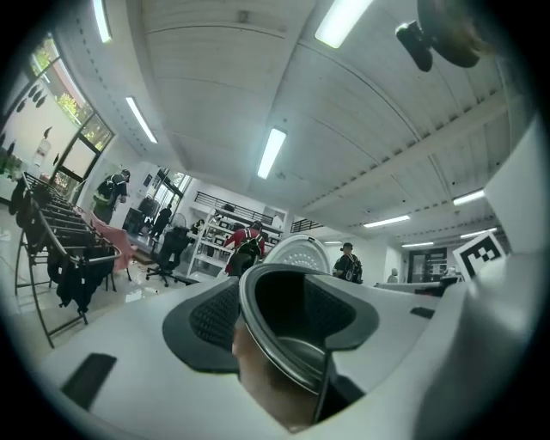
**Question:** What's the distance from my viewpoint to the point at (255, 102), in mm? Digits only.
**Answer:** 1351

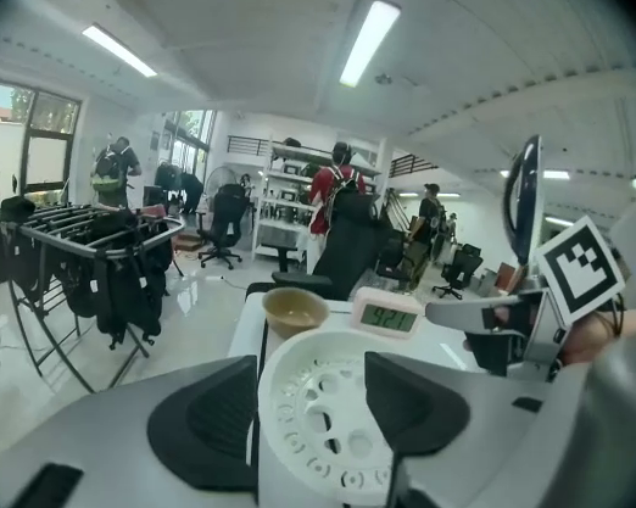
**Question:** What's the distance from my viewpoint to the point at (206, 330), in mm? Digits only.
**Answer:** 1261

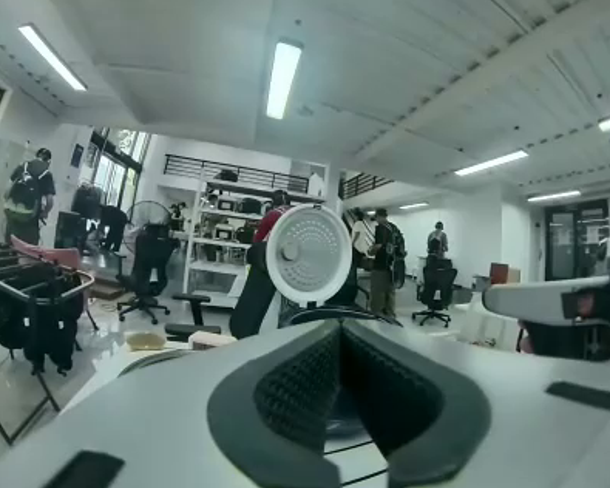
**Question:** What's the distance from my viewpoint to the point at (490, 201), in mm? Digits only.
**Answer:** 4136

